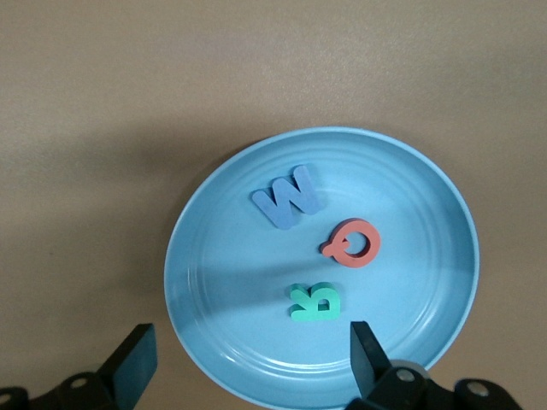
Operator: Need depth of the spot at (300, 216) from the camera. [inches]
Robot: About 8.4 inches.
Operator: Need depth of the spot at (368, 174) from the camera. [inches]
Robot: About 8.2 inches.
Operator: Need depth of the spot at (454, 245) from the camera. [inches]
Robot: About 8.4 inches.
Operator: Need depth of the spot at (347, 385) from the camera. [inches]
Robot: About 9.4 inches.
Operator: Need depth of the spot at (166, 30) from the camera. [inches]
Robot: About 7.3 inches.
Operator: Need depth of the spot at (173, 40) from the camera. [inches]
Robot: About 7.4 inches.
